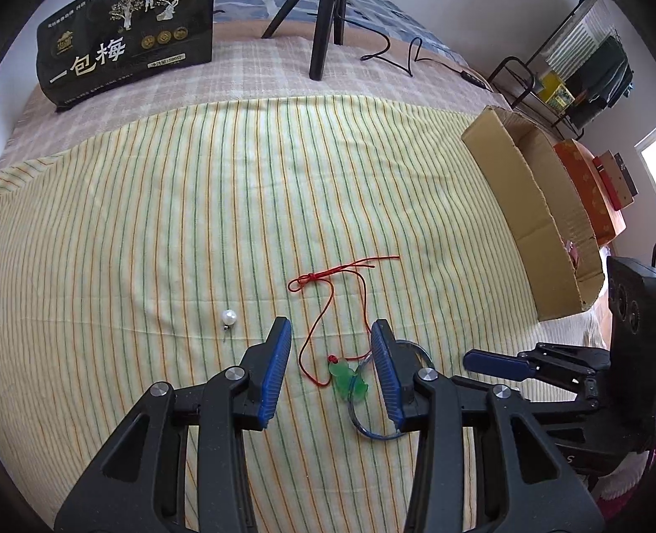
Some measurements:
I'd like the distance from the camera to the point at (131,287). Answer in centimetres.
approximately 12.6cm
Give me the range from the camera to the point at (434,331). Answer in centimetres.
approximately 17.3cm
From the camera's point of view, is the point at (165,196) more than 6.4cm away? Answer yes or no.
yes
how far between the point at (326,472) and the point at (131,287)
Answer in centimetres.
approximately 17.0cm
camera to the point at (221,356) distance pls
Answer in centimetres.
approximately 13.3cm
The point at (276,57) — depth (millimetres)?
approximately 235mm
